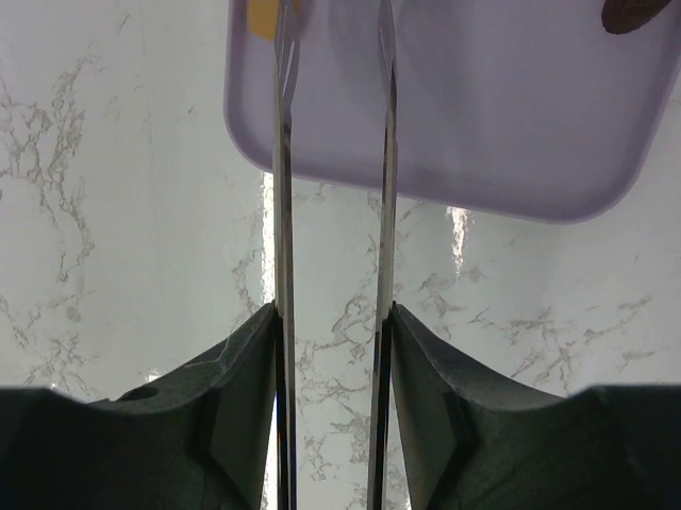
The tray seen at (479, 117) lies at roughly 22 cm from the camera.
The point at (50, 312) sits 32 cm from the camera.
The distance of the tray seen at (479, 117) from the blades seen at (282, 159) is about 11 cm.
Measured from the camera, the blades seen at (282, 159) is 25 cm away.
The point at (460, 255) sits 25 cm from the camera.
